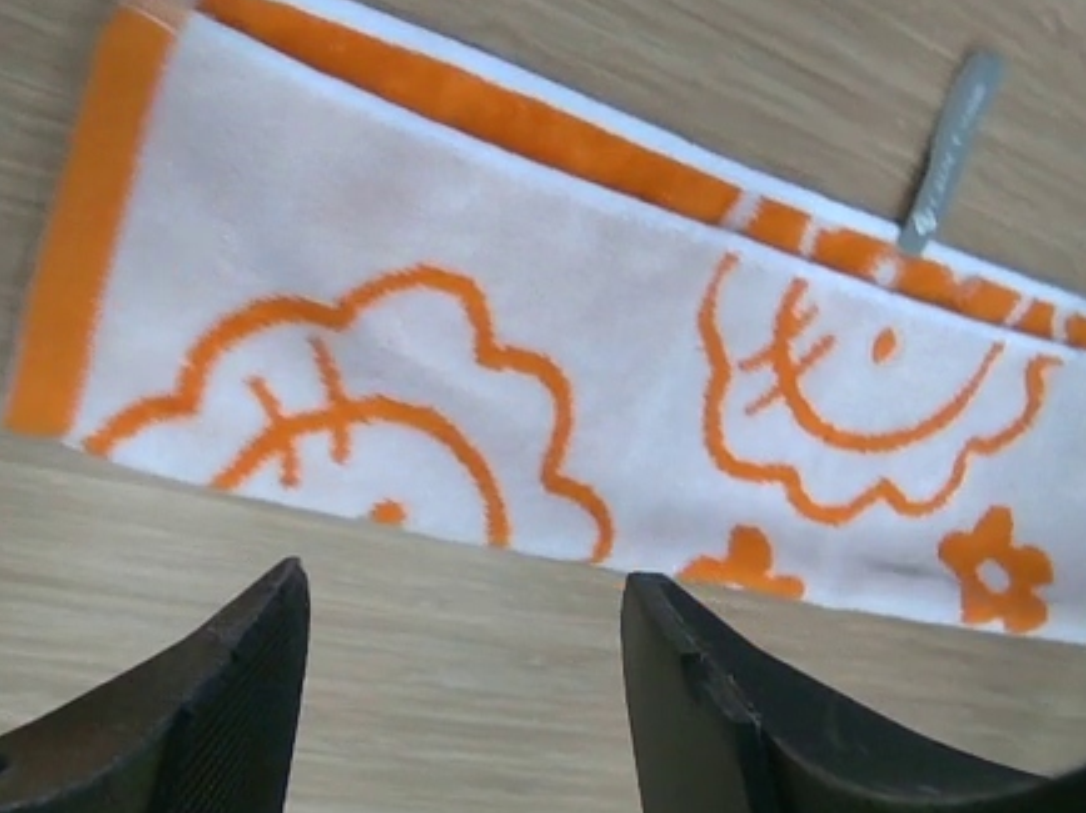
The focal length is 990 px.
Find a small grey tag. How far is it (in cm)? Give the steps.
Location: (952, 126)
Endpoints: (905, 252), (987, 51)
Span in pixels = sqrt((987 - 905)**2 + (252 - 51)**2) = 217 px
True span ~ 6.6 cm
Distance = focal length * true span / span in pixels = 990 * 6.6 / 217 = 30.1 cm
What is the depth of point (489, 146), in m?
0.26
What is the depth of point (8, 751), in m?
0.08
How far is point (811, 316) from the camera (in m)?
0.32
